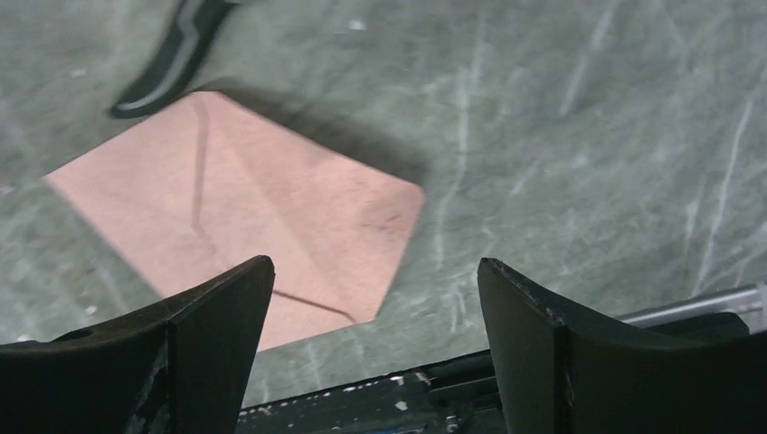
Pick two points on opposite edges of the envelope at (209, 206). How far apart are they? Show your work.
True span ≈ 17.7 cm
Endpoints: (90, 151), (387, 290)
Apparent span = √((387 - 90)² + (290 - 151)²) = 328 px
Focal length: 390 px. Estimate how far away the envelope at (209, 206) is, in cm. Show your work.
Depth = focal length × true span / apparent span = 390 × 17.7 / 328 = 21.0 cm
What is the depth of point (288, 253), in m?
0.230
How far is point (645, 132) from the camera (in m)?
0.179
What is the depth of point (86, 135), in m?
0.201
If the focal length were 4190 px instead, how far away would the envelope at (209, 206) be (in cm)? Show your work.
Depth = focal length × true span / apparent span = 4190 × 17.7 / 328 = 226.1 cm
